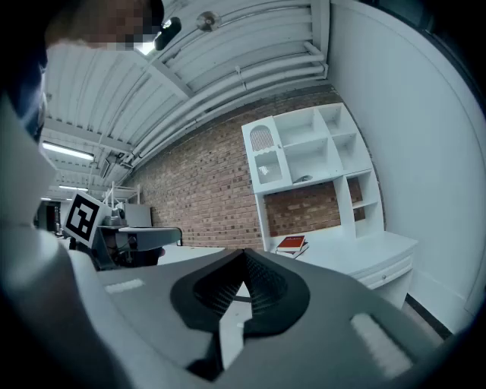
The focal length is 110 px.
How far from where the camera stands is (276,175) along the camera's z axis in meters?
0.88

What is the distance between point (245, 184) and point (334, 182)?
87.8 cm

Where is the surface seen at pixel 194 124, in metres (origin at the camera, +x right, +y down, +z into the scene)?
(-0.803, -1.094, 1.577)

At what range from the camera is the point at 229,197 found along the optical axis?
1.32 metres

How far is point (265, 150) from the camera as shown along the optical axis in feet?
2.89

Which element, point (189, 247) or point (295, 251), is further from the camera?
point (189, 247)

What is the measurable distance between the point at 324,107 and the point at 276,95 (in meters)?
0.76

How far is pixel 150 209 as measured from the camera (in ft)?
5.98

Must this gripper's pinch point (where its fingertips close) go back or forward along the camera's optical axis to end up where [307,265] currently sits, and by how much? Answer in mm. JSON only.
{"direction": "back", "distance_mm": 39}

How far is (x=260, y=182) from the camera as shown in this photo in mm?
883

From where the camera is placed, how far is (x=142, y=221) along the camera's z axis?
63.55 inches

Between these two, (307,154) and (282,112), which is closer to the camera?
(307,154)

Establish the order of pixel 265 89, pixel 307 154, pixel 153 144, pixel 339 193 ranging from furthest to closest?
pixel 153 144 → pixel 265 89 → pixel 307 154 → pixel 339 193

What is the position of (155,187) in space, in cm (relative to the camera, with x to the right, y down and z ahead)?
(-170.6, -11.4, 187.3)

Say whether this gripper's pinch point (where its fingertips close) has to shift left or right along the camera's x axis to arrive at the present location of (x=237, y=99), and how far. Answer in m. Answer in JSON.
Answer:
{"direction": "left", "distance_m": 0.097}

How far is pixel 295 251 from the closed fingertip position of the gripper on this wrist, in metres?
0.75

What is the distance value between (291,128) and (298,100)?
1.665ft

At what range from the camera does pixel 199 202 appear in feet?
4.80

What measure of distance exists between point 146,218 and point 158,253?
2.28 meters

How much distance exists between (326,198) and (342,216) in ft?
0.79

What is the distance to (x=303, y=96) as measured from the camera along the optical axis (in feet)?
3.59

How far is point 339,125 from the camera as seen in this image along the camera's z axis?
0.84 meters

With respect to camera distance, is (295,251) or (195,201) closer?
(295,251)

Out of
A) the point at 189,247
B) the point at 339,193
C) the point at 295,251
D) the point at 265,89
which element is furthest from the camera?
the point at 189,247

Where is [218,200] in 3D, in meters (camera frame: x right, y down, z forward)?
(-0.317, 0.083, 1.359)

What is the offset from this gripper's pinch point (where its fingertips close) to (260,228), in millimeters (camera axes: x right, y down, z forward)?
(160, 314, 1062)

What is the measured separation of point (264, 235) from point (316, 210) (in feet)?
1.91
